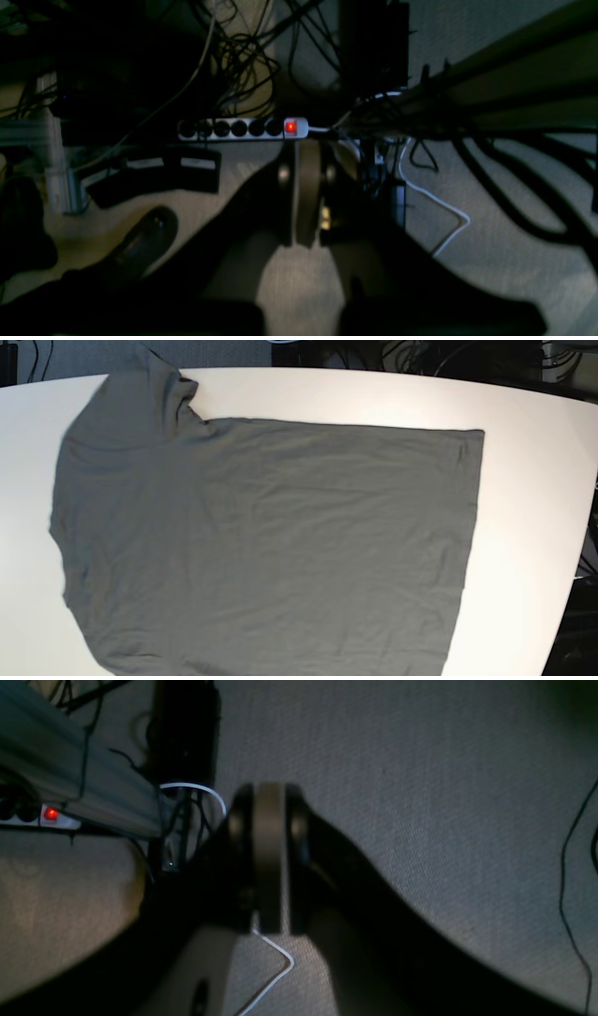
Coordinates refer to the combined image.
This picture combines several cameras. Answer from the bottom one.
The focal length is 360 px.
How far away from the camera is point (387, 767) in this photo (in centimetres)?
78.7

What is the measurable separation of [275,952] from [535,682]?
83.7 cm

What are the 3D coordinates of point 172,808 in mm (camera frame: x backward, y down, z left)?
(-597, -69, 219)

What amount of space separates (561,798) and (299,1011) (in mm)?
733

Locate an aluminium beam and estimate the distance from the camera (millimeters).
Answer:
[20,742], 200 millimeters

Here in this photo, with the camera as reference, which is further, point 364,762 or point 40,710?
point 364,762

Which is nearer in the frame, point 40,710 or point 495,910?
point 40,710

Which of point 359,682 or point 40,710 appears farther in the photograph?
point 359,682

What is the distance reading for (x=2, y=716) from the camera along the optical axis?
0.184 metres

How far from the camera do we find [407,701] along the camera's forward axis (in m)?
0.799

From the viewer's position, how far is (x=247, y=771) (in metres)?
0.750

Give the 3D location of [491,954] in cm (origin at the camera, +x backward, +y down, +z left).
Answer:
(-78.5, 22.3, -40.2)

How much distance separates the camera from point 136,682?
2.378 ft

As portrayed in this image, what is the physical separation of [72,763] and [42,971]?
0.617m

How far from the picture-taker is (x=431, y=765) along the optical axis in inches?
31.36

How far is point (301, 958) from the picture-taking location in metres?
0.736

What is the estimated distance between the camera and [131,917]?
697 mm

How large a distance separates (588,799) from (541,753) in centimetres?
14.4
